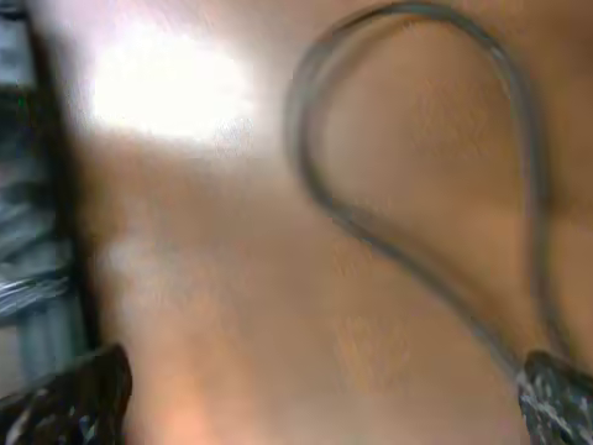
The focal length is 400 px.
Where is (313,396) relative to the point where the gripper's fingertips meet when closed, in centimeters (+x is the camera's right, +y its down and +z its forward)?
(0.1, 5.6, 11.5)

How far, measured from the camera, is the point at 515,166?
190mm

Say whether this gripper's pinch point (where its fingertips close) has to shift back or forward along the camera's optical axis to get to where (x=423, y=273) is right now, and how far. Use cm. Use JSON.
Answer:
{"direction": "forward", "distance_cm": 10.4}

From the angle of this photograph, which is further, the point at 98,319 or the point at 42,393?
the point at 98,319

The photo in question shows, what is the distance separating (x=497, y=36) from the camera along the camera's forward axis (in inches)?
8.13

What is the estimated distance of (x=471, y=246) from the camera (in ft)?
0.628

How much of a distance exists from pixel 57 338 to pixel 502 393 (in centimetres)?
27.3

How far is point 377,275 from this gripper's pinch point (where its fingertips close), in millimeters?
119

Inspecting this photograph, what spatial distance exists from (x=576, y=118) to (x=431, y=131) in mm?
69

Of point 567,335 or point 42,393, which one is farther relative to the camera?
point 567,335

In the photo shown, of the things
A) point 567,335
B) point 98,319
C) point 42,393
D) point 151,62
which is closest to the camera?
point 42,393

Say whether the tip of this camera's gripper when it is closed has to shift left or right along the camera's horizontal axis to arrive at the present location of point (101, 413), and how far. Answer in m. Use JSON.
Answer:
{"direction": "left", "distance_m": 0.048}

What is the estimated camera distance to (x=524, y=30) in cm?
20.1

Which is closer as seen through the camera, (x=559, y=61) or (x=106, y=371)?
(x=106, y=371)

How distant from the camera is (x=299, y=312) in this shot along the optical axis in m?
0.222

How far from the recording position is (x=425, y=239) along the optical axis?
201 millimetres

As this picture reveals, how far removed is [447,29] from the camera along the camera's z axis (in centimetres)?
21.9

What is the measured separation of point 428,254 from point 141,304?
184 mm

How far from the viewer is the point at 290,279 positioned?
22.8cm

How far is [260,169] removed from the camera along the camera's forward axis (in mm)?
251

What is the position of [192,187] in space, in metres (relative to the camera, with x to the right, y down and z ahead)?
(-0.068, -0.023, 0.270)

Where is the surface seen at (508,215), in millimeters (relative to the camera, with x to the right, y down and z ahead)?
(103, -3, 187)

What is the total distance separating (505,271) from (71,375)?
0.176 metres

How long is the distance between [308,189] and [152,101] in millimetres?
148

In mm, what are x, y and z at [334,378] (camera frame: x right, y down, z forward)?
(20, 81, 207)

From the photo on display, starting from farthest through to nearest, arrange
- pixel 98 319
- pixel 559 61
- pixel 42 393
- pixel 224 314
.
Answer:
1. pixel 98 319
2. pixel 224 314
3. pixel 559 61
4. pixel 42 393

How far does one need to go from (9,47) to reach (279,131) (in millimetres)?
272
